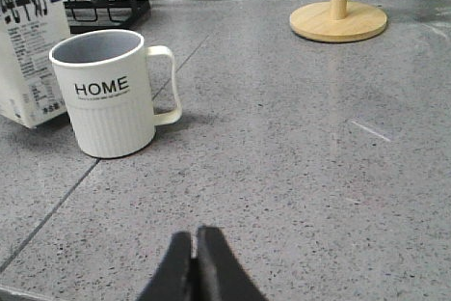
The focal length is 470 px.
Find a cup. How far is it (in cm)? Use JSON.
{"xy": [100, 65], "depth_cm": 38.2}
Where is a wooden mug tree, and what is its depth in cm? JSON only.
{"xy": [338, 19], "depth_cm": 63.8}
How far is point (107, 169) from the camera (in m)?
0.423
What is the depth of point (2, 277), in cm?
32.7
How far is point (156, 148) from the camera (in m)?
0.443
